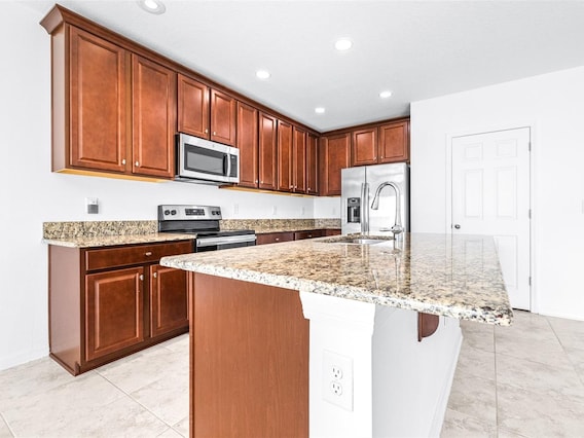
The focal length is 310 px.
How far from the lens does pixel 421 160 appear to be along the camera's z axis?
3651mm

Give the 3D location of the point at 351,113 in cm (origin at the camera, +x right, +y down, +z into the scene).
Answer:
(79, -139, 404)

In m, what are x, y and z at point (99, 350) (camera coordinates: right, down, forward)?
(-1.23, 0.84, 2.02)

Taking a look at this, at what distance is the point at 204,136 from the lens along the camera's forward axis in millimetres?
2985

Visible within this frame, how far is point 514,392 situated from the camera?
1664 mm

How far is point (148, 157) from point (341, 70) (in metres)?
1.90

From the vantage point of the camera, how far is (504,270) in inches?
125

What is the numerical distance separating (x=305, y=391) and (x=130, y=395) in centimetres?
141

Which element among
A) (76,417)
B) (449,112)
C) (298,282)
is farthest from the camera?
(449,112)

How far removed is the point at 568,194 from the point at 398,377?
3.14 metres

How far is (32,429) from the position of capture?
1.47 meters

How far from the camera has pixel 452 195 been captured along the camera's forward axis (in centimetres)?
344

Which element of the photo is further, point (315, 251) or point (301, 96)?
point (301, 96)

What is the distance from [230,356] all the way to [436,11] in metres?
2.42

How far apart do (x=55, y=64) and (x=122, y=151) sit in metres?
0.71

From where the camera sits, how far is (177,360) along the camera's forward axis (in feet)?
6.99

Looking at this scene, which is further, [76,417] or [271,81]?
[271,81]

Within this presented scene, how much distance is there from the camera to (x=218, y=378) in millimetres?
997

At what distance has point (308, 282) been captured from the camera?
24.5 inches

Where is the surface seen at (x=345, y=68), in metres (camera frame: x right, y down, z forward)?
(0.51, -1.40, 2.84)

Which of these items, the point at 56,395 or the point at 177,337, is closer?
the point at 56,395

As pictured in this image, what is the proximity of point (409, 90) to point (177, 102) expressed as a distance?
241cm

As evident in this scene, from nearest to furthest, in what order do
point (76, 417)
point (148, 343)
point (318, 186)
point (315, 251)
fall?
1. point (315, 251)
2. point (76, 417)
3. point (148, 343)
4. point (318, 186)
